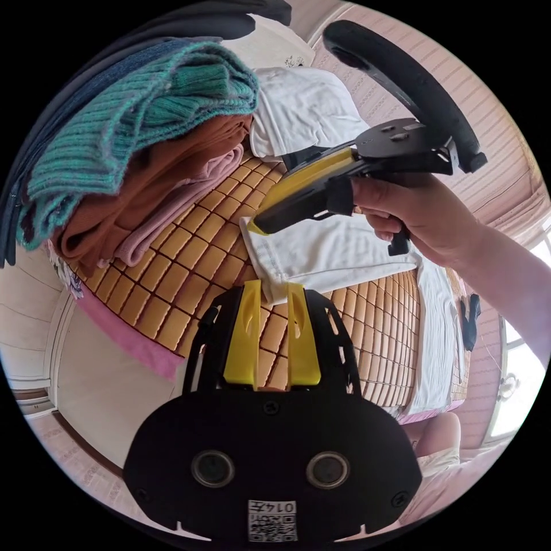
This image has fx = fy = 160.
**Question:** What's the distance to the spot at (224, 395) from the camera position, in cm? Digits only.
**Answer:** 4.9

**Question:** the camera and the spot at (257, 277) more than 48 centimetres apart? Return a boolean.
**Answer:** False

**Question:** Find the depth of the spot at (284, 170). In cm, please. Digits only.
**Answer:** 30.9

**Question:** How far into the scene is the spot at (299, 373), counting from the camera, in cm? Digits only.
**Answer:** 6.3

